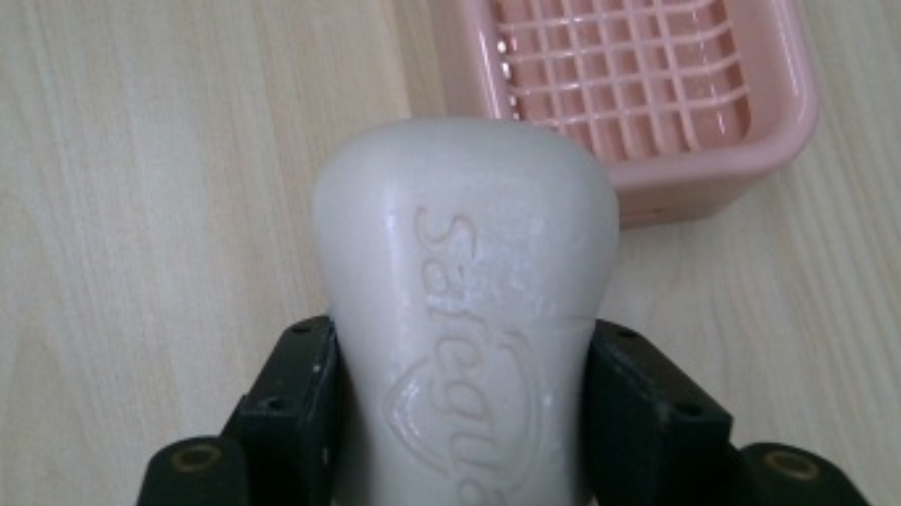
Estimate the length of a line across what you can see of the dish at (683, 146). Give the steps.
True size ≈ 9.0 cm
Edges: (449, 113), (818, 113)
Size in the image = 818 - 449 = 369 px
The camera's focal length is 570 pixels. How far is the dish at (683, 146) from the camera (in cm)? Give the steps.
Depth = focal length · true size / size in the image = 570 · 9.0 / 369 = 13.9 cm
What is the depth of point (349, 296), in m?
0.08
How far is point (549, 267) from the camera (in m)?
0.07
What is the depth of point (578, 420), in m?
0.08
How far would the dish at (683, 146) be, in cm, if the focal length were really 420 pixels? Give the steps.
Depth = focal length · true size / size in the image = 420 · 9.0 / 369 = 10.2 cm
